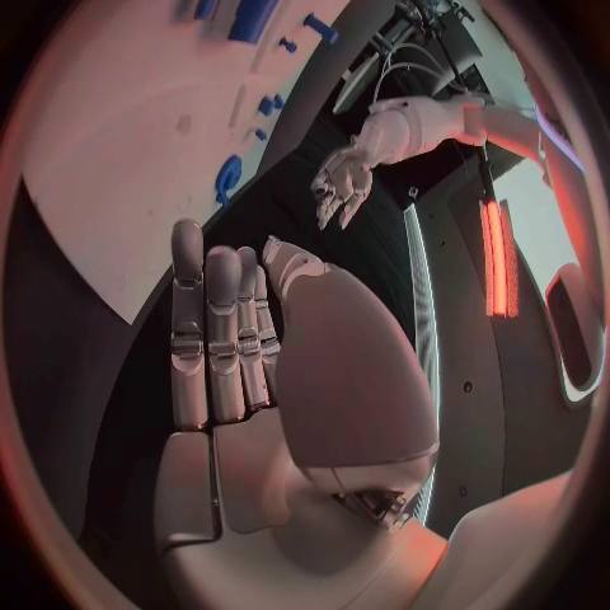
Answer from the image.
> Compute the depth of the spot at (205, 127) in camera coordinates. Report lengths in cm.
13.0 centimeters
